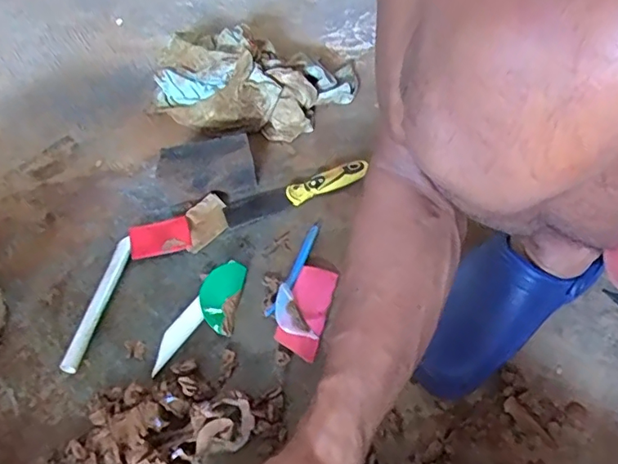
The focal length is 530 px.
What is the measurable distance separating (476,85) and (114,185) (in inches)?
24.98

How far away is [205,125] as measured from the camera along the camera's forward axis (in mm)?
759

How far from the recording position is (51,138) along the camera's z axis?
0.787 meters

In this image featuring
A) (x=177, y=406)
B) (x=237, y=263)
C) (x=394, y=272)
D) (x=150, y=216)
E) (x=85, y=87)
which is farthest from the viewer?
(x=85, y=87)

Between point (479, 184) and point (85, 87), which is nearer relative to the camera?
point (479, 184)

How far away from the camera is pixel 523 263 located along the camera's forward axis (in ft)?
1.617

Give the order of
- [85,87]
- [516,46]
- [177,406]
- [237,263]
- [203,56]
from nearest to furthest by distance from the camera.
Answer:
[516,46]
[177,406]
[237,263]
[203,56]
[85,87]

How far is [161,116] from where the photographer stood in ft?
2.590

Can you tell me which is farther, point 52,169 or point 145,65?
point 145,65

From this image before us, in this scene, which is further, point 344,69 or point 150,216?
point 344,69

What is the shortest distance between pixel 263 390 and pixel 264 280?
128mm

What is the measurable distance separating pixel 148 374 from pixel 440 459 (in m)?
0.298

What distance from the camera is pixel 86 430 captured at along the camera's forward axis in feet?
1.713

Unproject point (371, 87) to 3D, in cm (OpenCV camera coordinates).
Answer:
(9.3, -21.6, 79.2)

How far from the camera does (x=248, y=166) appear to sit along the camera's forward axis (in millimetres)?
686

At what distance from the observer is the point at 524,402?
0.501 m

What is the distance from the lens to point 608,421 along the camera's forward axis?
495 millimetres

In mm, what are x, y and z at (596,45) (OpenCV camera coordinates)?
(83, -54, 153)

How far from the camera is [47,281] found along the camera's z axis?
0.625m

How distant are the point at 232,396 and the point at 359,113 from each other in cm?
43.5

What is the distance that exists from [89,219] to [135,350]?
216 millimetres

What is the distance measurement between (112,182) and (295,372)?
1.240 feet

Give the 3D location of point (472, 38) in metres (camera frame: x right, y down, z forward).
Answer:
(0.053, -0.063, 0.173)
